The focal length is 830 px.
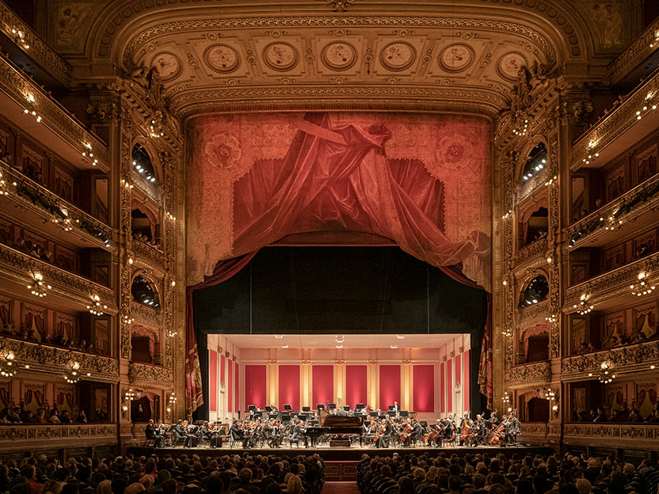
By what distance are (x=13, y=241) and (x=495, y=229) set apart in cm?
1814

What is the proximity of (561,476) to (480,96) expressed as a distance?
22937mm

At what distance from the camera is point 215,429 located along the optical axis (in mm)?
29481

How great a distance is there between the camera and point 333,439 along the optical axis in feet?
93.0

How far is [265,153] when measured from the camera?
33.6 metres

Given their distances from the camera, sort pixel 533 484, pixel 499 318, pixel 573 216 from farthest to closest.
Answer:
pixel 499 318
pixel 573 216
pixel 533 484

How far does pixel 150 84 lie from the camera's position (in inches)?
1204

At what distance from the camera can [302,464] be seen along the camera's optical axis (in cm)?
1500

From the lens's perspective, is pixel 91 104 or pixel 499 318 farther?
pixel 499 318

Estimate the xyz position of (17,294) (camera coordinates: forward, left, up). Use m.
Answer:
(24.06, 8.97, -1.38)

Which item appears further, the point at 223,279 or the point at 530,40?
the point at 223,279

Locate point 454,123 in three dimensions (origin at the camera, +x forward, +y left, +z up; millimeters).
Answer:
(34217, -5127, 5094)

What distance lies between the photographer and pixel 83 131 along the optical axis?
25.7m

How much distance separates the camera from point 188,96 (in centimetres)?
3363

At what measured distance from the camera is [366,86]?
3293 centimetres

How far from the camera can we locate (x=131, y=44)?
28671 millimetres

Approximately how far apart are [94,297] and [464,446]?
12.7 metres

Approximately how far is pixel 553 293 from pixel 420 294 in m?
8.70

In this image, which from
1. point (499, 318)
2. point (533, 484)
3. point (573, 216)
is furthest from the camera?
point (499, 318)

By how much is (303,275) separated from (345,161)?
17.9 ft

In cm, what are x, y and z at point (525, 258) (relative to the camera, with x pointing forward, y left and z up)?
(3034, -715, -42)

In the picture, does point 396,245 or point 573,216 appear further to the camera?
point 396,245

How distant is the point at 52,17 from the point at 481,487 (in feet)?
75.5
